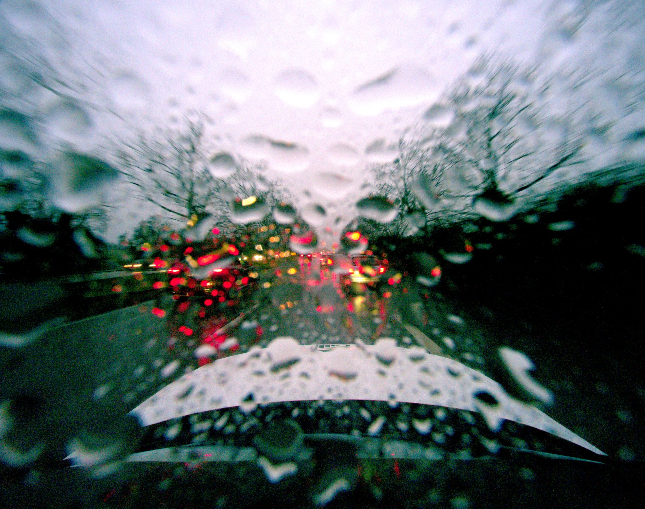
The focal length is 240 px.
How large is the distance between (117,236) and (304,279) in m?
41.3

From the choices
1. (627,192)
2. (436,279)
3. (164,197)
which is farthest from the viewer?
(164,197)

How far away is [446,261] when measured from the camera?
726 inches

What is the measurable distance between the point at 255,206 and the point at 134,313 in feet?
80.7

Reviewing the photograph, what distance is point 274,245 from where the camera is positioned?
137 ft

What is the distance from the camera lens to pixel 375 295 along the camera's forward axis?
9393mm

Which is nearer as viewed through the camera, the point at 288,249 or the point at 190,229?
the point at 190,229

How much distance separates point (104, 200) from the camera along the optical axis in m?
13.1

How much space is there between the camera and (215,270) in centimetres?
716

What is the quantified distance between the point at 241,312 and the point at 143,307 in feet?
8.69

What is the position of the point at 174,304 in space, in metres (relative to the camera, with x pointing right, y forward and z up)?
(-4.25, 6.73, -1.41)

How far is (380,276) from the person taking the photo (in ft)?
31.1

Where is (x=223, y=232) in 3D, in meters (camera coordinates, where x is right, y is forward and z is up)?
(-11.38, 26.57, 2.29)

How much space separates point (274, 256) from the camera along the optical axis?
4197 centimetres

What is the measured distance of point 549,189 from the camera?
10473 mm

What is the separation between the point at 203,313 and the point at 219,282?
0.93 meters

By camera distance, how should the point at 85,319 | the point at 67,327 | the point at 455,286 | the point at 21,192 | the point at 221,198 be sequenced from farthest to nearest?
the point at 21,192 > the point at 221,198 > the point at 455,286 > the point at 85,319 > the point at 67,327

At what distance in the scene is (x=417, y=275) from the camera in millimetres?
15000

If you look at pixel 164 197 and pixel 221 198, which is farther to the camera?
pixel 221 198

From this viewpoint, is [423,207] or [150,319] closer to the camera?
[150,319]

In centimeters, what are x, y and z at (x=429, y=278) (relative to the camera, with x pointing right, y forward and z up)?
(550, 1297, -137)

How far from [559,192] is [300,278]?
43.7 metres

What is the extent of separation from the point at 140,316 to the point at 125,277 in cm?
1312
